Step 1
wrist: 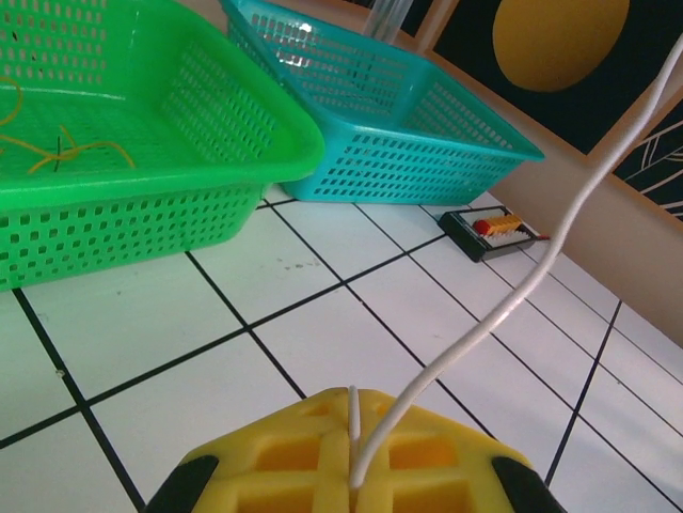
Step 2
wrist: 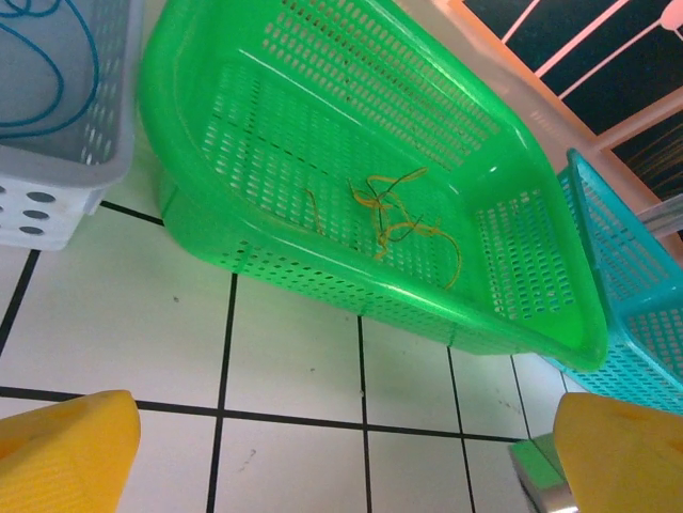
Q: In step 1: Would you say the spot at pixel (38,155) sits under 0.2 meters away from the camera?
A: no
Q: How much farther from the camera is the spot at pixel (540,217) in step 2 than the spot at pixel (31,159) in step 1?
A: 0.126 meters
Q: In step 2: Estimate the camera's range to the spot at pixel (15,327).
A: 0.178 meters
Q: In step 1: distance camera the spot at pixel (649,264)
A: 0.593 meters
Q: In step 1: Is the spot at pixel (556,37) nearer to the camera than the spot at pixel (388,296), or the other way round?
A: the spot at pixel (388,296)
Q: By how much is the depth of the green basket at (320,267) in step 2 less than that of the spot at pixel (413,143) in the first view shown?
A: 0.200 meters
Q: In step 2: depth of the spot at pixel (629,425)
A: 0.074 meters
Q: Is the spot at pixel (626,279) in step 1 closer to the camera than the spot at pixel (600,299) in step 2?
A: no
